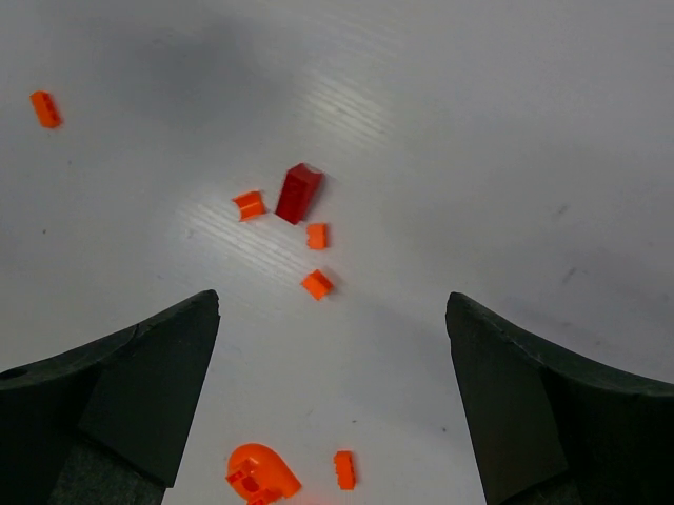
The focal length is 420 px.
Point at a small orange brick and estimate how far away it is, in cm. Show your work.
Pixel: (314, 283)
Edges: (308, 275), (327, 294)
Span in pixels = √((327 − 308)² + (294 − 275)²) = 27 px
Physical span ≈ 1.6 cm
Distance = focal length × physical span / span in pixels = 420 × 1.6 / 27 = 24.9 cm
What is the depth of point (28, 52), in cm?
29.3
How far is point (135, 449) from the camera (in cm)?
9.3
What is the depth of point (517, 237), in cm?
23.6
